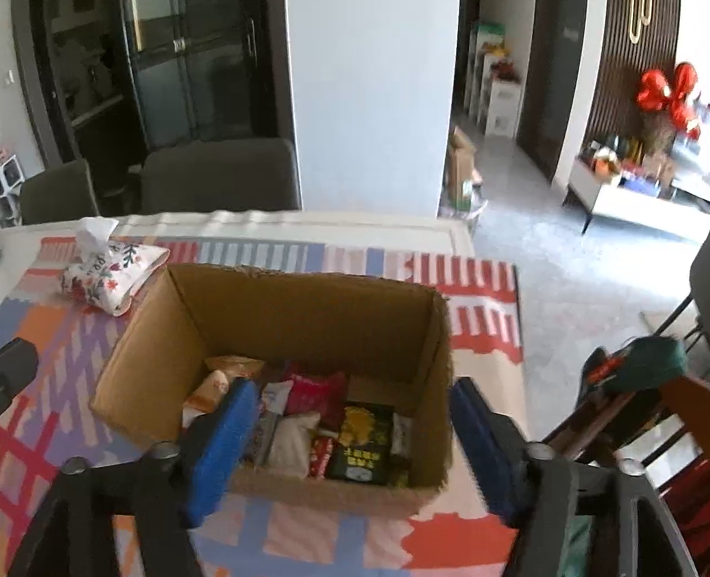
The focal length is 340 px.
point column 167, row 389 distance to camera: 0.27 m.
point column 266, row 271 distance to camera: 0.26 m.
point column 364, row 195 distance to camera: 1.40 m.
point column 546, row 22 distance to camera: 1.96 m.
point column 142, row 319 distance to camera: 0.23 m.
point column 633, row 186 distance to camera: 1.49 m.
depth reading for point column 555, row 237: 1.77 m.
